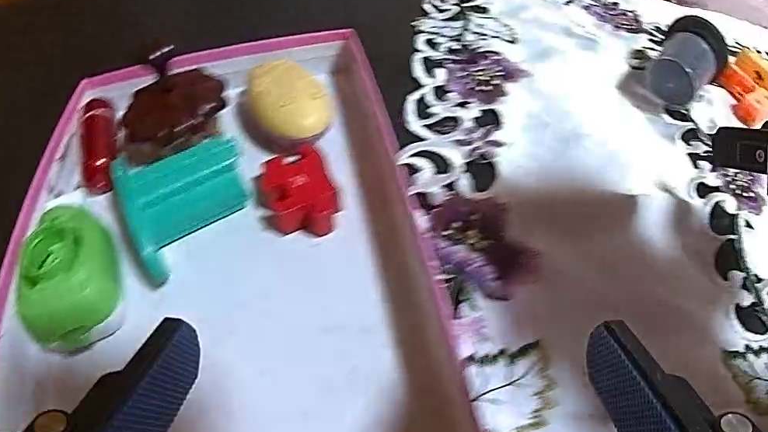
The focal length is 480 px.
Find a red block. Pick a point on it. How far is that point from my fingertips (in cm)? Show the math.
Where the fingertips would meet: at (390, 308), depth ≈ 13.1 cm
Red block: at (296, 193), depth ≈ 21.9 cm
Ahead = object depth - fingertip depth = 21.9 - 13.1 = 8.8 cm
Right of the fingertips ≈ -4.4 cm
Down from the fingertips ≈ -3.1 cm
Distance = sqrt(ahead^2 + right^2 + down^2) = sqrt(8.8^2 + (-4.4)^2 + (-3.1)^2) = 10.3 cm
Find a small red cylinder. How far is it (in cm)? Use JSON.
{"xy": [96, 137], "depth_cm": 23.9}
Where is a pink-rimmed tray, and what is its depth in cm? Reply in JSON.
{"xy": [387, 177], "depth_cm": 22.1}
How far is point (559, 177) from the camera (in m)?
0.250
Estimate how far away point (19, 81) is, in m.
0.321
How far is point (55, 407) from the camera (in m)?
0.151
